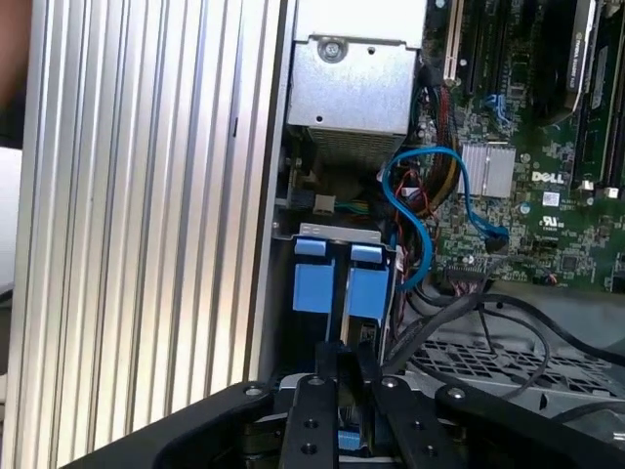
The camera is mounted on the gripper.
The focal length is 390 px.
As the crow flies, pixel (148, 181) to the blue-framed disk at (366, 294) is 26.2 centimetres.
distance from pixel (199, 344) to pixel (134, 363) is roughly 7.1 centimetres
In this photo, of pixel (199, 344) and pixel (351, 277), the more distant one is pixel (199, 344).
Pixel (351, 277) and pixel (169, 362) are 25.2 centimetres apart.
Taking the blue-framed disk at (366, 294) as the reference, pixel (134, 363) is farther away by 17.2 centimetres.
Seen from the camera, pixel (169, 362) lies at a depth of 37.6 centimetres.
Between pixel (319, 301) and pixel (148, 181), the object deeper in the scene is pixel (148, 181).
